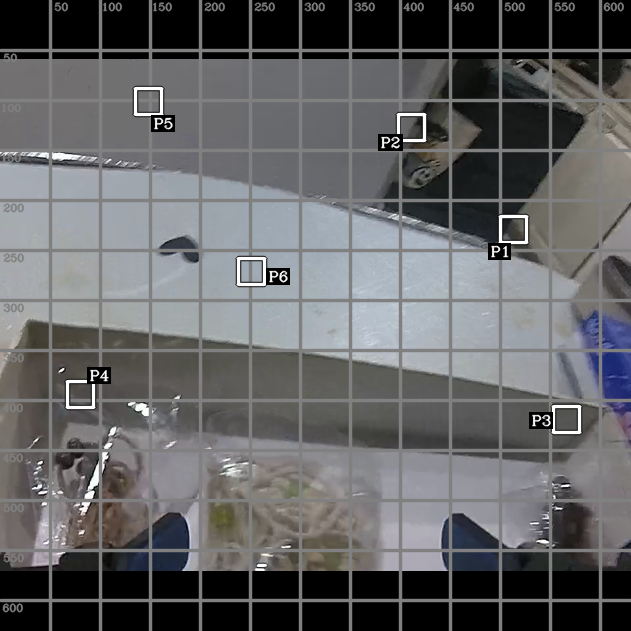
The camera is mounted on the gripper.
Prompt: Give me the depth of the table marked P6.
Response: roughly 31.0 cm

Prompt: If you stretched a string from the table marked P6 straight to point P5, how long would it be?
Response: roughly 75.2 cm

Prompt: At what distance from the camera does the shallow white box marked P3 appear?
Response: roughly 26.0 cm

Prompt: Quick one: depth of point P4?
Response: roughly 19.4 cm

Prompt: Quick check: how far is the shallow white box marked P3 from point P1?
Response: roughly 224.3 cm

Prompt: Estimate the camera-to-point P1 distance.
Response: roughly 228.2 cm

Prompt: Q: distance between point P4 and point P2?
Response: roughly 95.9 cm

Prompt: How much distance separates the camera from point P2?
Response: roughly 99.0 cm

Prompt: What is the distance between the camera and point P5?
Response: roughly 87.3 cm

